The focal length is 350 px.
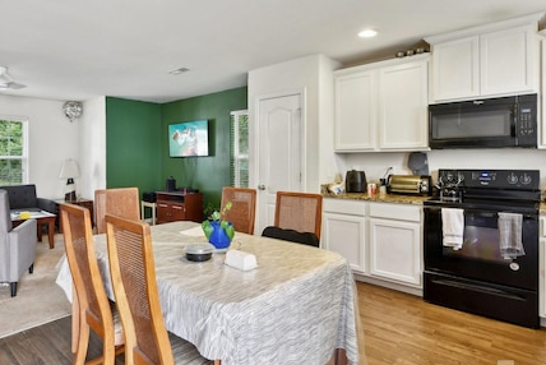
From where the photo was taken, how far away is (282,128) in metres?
4.13

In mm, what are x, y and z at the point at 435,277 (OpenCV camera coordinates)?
(1365, 808, 3323)

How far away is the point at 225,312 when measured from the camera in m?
1.28

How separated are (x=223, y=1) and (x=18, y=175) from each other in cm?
537

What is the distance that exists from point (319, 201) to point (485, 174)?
1.94 metres

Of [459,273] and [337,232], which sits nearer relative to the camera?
[459,273]

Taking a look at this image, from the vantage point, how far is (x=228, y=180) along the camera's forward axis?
5.55 m

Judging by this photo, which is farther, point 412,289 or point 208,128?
point 208,128

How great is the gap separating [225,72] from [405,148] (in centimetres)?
233

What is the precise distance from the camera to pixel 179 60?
3.84 meters

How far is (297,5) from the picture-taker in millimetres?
2596

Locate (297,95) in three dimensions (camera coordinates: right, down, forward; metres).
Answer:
(0.25, -1.00, 3.98)

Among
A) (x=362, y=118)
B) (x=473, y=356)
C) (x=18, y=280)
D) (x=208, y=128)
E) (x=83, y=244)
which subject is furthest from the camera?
(x=208, y=128)

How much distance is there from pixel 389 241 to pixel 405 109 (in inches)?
51.7

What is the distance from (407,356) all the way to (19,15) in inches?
147

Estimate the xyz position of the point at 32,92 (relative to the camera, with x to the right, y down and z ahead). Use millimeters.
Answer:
(-3989, -1490, 5147)

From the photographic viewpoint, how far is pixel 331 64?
13.3 ft

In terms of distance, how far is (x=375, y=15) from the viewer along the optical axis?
9.48 ft

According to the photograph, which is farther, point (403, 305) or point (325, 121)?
point (325, 121)

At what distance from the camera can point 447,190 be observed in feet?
11.7

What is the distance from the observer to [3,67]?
3.61 metres

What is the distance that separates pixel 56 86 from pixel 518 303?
5.90m

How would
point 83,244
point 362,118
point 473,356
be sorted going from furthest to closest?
point 362,118 → point 473,356 → point 83,244
